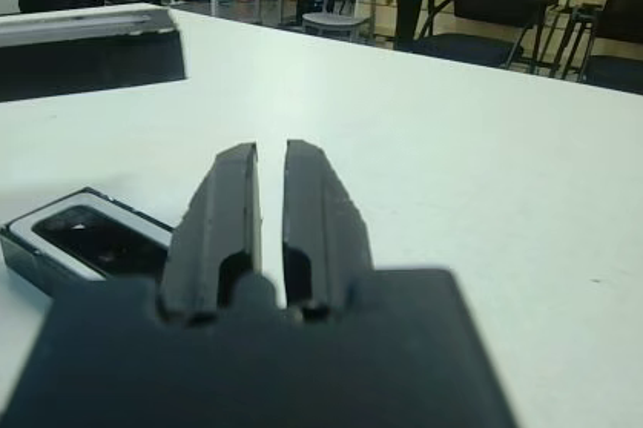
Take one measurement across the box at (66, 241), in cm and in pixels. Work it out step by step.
Real size ≈ 7.3 cm
Edges: (4, 252), (165, 224)
Size in pixels = √((165 − 4)² + (252 − 224)²) = 163 px
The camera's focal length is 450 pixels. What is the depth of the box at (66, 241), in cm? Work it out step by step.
Distance from the camera = focal length × real size ÷ size in pixels = 450 × 7.3 ÷ 163 = 20.2 cm
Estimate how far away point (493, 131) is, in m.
0.41
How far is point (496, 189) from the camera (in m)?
0.31
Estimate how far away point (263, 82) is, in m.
0.50
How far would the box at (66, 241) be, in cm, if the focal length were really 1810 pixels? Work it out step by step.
Distance from the camera = focal length × real size ÷ size in pixels = 1810 × 7.3 ÷ 163 = 81.1 cm
